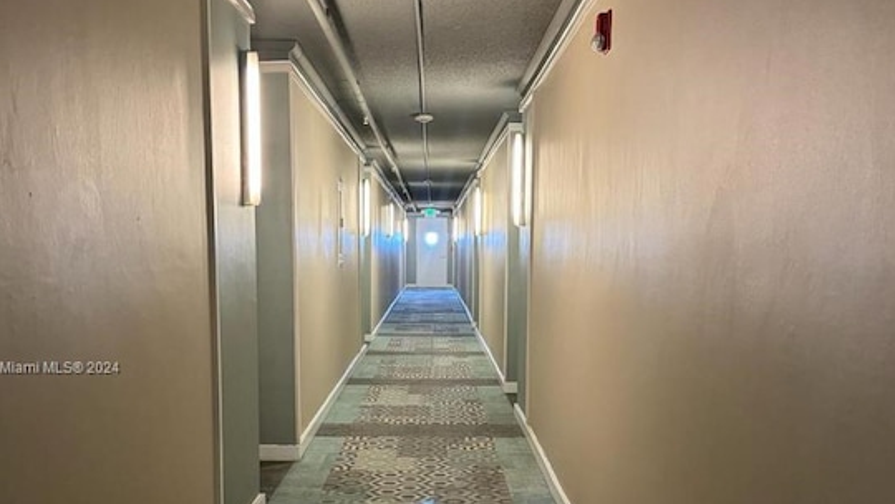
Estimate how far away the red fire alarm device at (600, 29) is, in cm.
370.7
